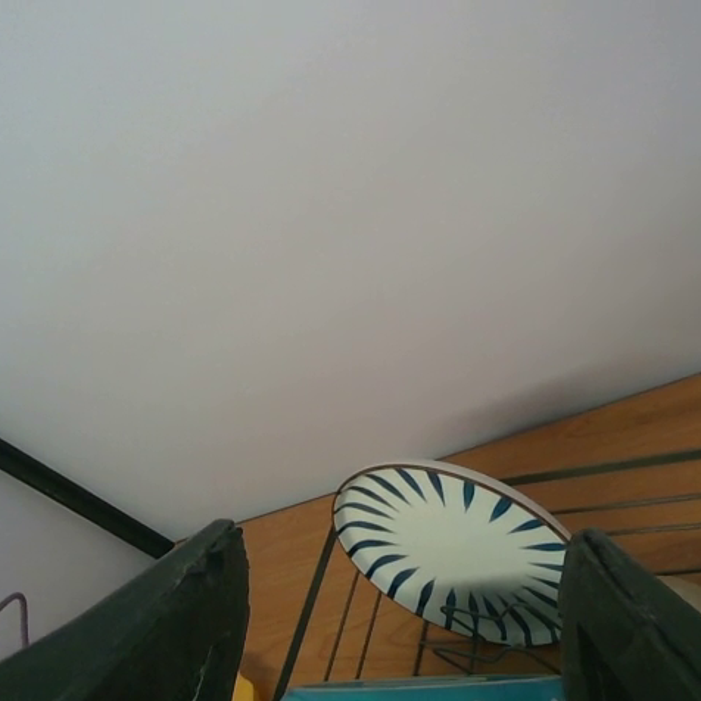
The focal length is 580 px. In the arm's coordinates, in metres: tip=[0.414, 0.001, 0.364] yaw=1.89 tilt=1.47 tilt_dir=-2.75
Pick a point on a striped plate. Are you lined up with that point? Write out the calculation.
Striped plate: at (455, 545)
Where the gripper would land if lowered vertically: below the image
Error right in the image: about -0.134 m
Error up in the image: about 0.209 m
Image right, in the arm's axes = (cos(yaw), sin(yaw)) = (cos(1.89), sin(1.89)) = (-0.314, 0.949)
Image up, in the arm's axes = (-sin(yaw), cos(yaw)) = (-0.949, -0.314)
Move = error right * image right + error up * image up = -0.134 * (-0.314, 0.949) + 0.209 * (-0.949, -0.314) = (-0.156, -0.193) m
New position = tip + move = (0.414, 0.001) + (-0.156, -0.193) = (0.258, -0.192) m
Distance to move = sqrt((-0.156)^2 + (-0.193)^2) = 0.248 m
Lined up (within 0.02 m)? 0.248 >= 0.02, so no
